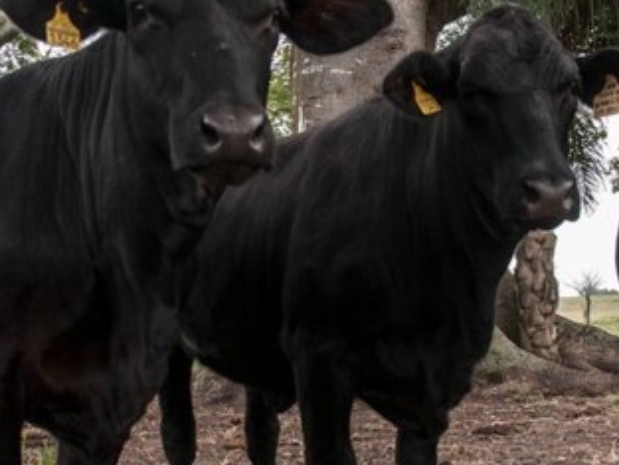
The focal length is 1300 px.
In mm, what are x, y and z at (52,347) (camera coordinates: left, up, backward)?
(733, -327, -3677)

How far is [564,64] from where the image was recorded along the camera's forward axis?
15.1ft

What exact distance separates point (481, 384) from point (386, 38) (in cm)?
341

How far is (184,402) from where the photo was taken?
19.2ft

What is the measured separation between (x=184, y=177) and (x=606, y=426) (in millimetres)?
6616

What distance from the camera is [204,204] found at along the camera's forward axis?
12.2 ft

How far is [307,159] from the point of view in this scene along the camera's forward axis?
17.5 ft

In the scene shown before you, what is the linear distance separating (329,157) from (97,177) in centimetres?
154

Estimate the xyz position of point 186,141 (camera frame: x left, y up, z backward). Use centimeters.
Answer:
(33, 24, -344)

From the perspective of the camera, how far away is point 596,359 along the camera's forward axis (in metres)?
15.7

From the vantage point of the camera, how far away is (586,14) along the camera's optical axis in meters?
14.7

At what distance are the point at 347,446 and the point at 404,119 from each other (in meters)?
1.30

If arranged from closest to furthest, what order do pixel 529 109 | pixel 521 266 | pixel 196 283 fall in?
pixel 529 109 < pixel 196 283 < pixel 521 266

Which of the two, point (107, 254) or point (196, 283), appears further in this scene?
point (196, 283)

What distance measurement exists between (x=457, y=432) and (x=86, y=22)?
6.17 meters

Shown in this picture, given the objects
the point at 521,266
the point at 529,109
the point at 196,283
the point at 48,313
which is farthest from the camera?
the point at 521,266

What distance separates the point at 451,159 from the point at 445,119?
178mm

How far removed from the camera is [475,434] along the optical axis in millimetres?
9356

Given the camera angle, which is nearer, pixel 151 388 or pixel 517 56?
pixel 151 388

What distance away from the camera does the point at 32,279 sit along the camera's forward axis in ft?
12.1

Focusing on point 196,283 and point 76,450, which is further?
point 196,283

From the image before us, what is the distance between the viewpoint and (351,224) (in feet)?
15.7

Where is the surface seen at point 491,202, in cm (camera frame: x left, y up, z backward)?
(-63, 10, -449)
